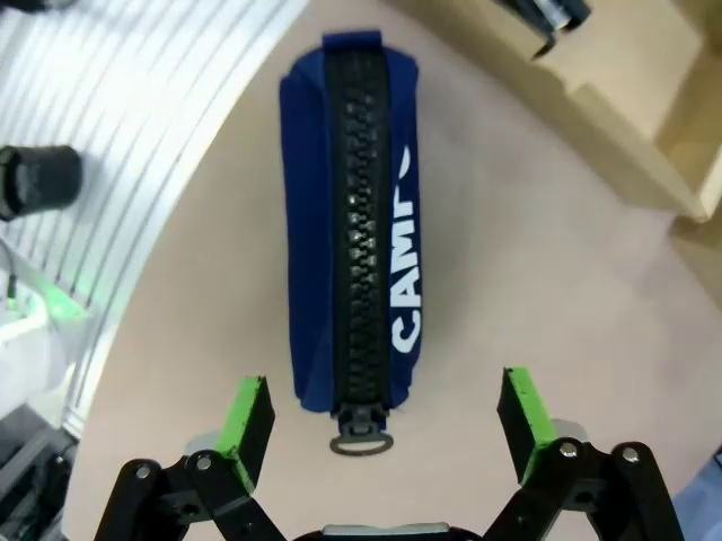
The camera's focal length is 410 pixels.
For the log: distance between the pouch @ (355,225) and pixel (628,88)?
Options: 123 mm | 237 mm
=> 237 mm
depth from camera for the pouch @ (355,225)
Options: 301 mm | 175 mm
=> 175 mm
So how far away from us is pixel (693,454) in this picture?
Options: 200 mm | 502 mm | 126 mm | 317 mm
=> 317 mm
From this vantage point, how far off is pixel (222,188)?
Options: 121 mm | 263 mm
=> 263 mm
the camera and pixel (58,429) more than 200 mm apart?
Options: Yes | No
=> Yes
Distance of pixel (285,464) from the lens?
Options: 447 mm | 633 mm | 316 mm | 223 mm
=> 316 mm
Is it pixel (535,188) or pixel (152,478) that's farther from the camera?
Options: pixel (535,188) | pixel (152,478)
=> pixel (535,188)
What distance separates pixel (628,88) from the camera?
Options: 233 mm | 73 mm | 131 mm
=> 233 mm
